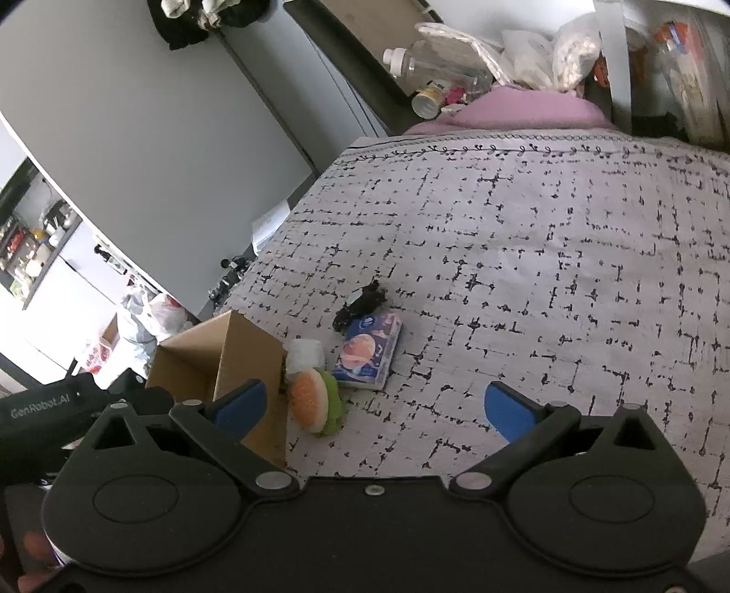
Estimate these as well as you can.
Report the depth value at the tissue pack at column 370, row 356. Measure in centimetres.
30.0
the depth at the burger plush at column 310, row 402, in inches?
11.2
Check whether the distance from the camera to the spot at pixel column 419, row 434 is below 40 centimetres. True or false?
True
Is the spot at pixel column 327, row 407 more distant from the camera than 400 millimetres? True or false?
False
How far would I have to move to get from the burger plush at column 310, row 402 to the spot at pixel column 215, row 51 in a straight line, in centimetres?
152.6
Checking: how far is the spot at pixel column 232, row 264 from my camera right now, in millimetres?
1277
